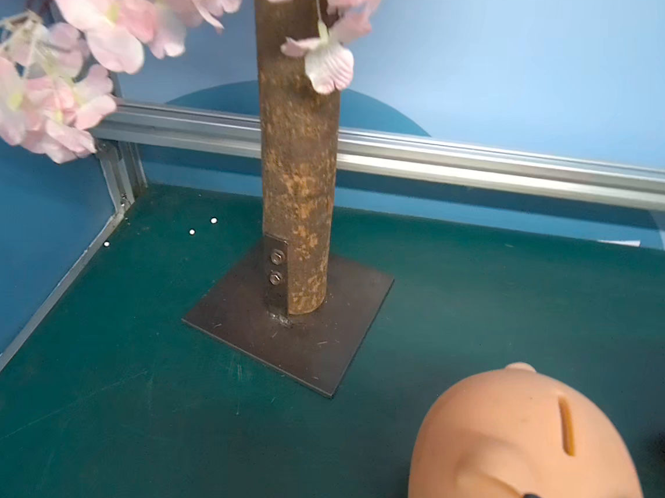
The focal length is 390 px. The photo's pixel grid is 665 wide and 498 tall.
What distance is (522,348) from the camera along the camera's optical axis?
0.32m

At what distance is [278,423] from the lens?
0.26m

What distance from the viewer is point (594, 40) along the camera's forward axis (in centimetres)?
35.9

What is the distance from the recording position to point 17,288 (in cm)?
32.6

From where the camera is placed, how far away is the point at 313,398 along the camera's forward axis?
0.27 m

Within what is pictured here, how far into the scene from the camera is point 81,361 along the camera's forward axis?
0.924 feet

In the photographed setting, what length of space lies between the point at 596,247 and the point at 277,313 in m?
0.35

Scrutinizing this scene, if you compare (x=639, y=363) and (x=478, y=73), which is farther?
(x=478, y=73)

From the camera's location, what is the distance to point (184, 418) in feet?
0.84

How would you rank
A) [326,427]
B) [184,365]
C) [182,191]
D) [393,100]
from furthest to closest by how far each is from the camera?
[182,191], [393,100], [184,365], [326,427]

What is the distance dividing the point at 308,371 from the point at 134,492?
0.427 ft

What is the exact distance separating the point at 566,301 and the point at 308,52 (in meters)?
0.32

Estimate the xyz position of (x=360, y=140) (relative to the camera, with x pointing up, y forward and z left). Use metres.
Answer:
(0.094, 0.373, -0.025)

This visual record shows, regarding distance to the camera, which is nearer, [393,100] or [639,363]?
[639,363]

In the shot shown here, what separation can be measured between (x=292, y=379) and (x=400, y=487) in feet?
0.32

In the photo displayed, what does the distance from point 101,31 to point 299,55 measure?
9.1 cm

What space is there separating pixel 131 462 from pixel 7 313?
0.614 feet

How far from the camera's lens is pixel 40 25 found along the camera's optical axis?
198 millimetres

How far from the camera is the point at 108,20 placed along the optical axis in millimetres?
181

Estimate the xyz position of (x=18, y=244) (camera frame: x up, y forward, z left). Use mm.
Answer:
(4, 326, 273)

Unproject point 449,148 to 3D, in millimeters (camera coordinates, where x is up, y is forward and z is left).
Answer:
(87, 379, -109)

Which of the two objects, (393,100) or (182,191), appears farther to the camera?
(182,191)

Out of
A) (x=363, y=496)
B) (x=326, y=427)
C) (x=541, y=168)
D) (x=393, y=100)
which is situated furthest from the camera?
(x=393, y=100)
